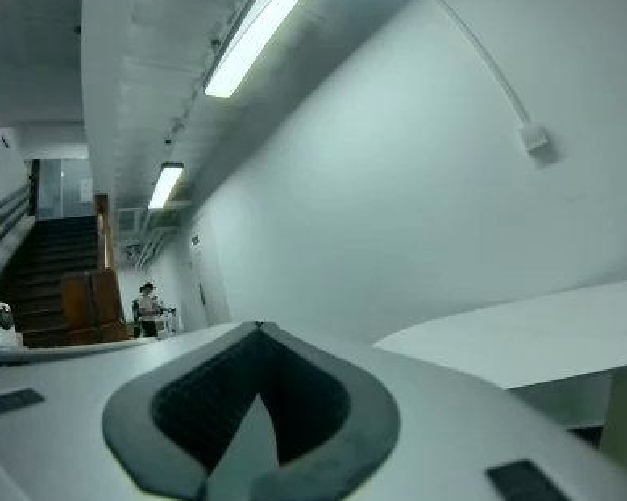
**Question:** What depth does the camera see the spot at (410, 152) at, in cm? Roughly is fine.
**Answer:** 108

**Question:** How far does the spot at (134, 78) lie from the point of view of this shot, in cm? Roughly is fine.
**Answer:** 105

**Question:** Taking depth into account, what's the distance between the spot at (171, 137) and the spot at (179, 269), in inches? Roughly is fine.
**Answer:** 120

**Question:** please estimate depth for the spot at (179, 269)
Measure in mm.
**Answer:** 4219

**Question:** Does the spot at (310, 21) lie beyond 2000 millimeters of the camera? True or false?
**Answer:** false

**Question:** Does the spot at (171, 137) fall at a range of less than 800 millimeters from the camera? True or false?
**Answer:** false

